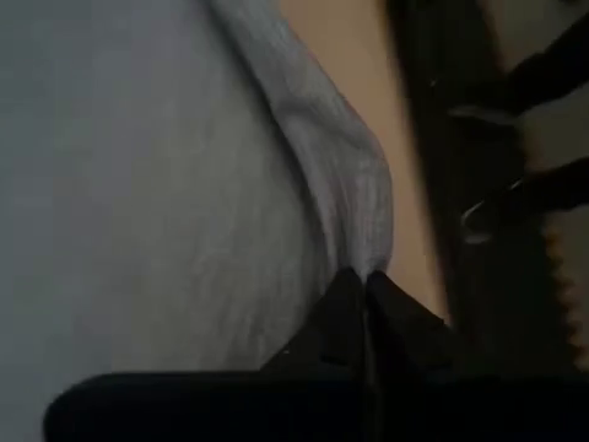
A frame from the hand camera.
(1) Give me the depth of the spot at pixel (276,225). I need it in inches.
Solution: 6.2
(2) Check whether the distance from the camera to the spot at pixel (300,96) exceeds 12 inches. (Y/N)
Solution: N
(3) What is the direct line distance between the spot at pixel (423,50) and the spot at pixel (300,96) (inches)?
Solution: 3.1
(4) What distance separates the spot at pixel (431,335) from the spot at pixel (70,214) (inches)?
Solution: 5.5
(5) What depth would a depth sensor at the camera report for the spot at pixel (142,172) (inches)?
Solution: 6.2
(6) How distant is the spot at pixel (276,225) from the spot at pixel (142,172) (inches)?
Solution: 2.2
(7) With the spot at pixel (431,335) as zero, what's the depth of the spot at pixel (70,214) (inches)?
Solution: 3.4
